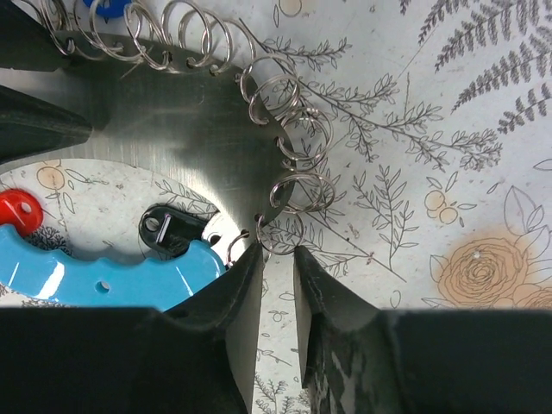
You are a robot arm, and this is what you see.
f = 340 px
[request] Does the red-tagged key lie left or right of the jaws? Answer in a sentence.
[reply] To bring the tool in line with the red-tagged key, nudge it left.
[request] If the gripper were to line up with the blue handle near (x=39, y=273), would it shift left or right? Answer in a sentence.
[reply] The side of the gripper that the blue handle near (x=39, y=273) is on is the left.
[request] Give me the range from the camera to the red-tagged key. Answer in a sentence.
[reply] The scene depth at the red-tagged key is 158 millimetres.
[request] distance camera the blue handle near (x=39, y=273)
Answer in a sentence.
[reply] The blue handle near (x=39, y=273) has a depth from the camera of 160 millimetres.
